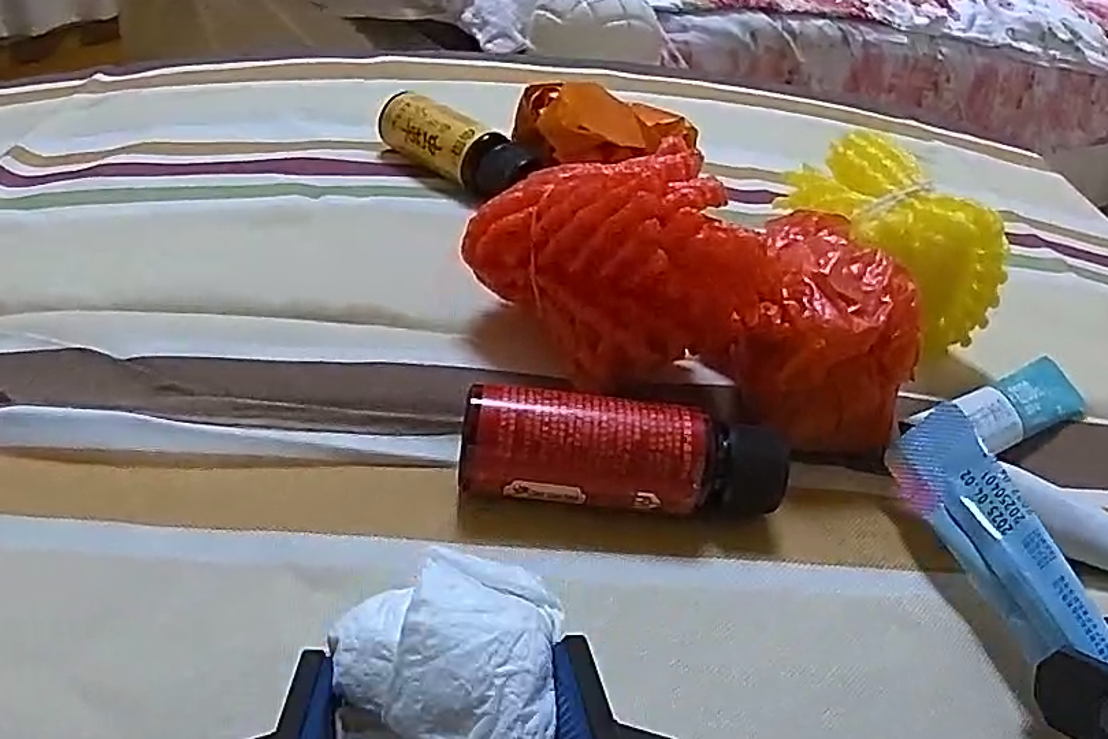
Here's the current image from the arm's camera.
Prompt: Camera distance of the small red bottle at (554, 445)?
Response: 170 millimeters.

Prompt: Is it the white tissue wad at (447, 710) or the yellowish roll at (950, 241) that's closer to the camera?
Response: The white tissue wad.

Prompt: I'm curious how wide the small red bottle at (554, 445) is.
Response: 23 millimeters.

